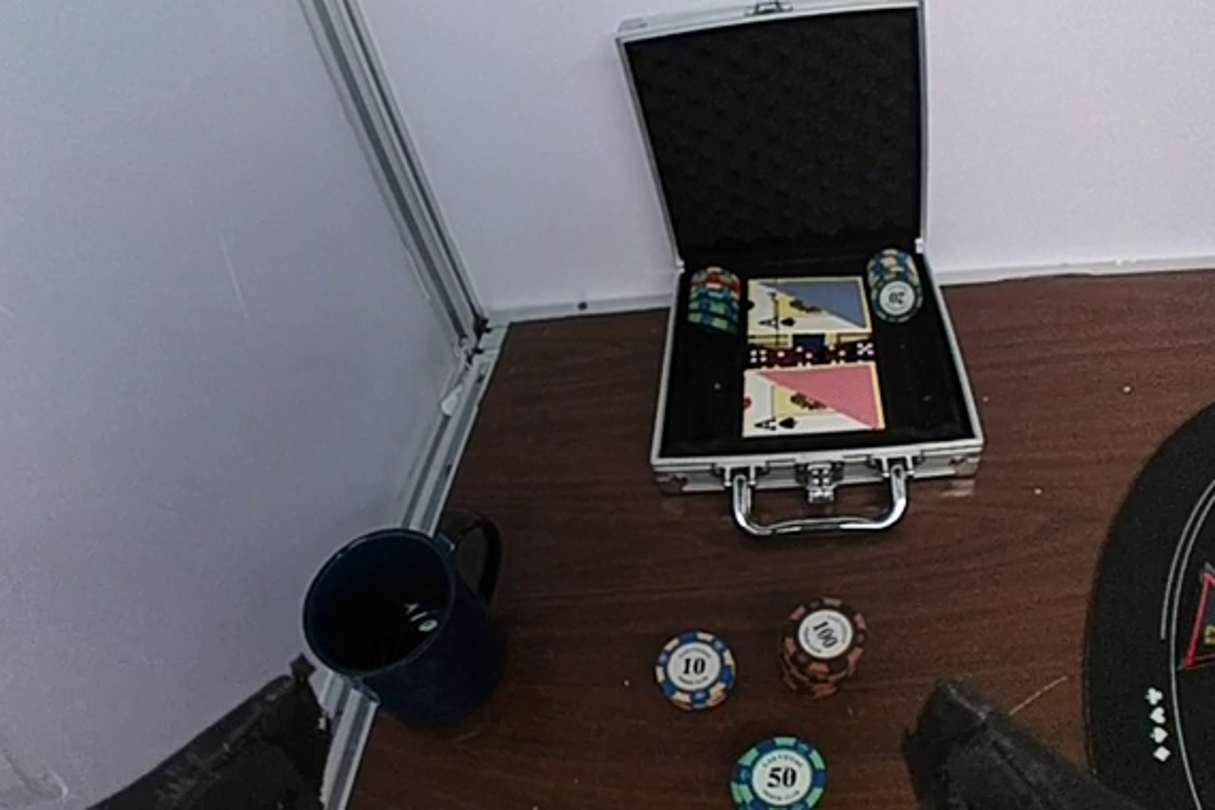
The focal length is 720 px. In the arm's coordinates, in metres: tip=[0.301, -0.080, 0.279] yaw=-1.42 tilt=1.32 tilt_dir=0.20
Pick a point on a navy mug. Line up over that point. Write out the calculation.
Navy mug: pixel (393, 619)
Going straight down, the gripper lands: below the image
Error right in the image ≈ -0.183 m
Error up in the image ≈ 0.168 m
Image right, in the arm's axes = (cos(yaw), sin(yaw)) = (cos(-1.42), sin(-1.42)) = (0.150, -0.989)
Image up, in the arm's axes = (-sin(yaw), cos(yaw)) = (0.989, 0.150)
Move = error right × image right + error up × image up = -0.183 × (0.150, -0.989) + 0.168 × (0.989, 0.150) = (0.139, 0.206) m
Goal = tip + move = (0.301, -0.080) + (0.139, 0.206) = (0.440, 0.126) m
Distance to move = √(0.139² + 0.206²) = 0.249 m
Lined up before the move (within 0.02 m)? 0.249 ≥ 0.02, so no
